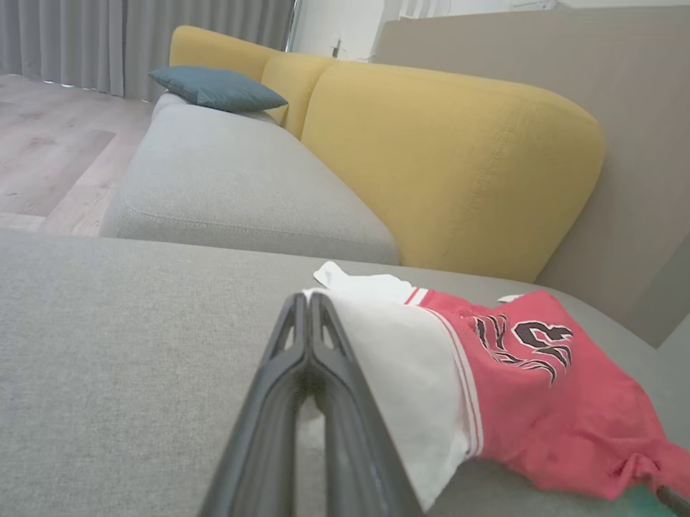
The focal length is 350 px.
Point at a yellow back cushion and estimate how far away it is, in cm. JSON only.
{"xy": [464, 153], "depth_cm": 64.8}
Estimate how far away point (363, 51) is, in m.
1.770
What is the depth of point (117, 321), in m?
0.273
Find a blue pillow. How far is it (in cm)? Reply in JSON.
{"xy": [215, 88], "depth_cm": 149.4}
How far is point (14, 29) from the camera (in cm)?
266.7
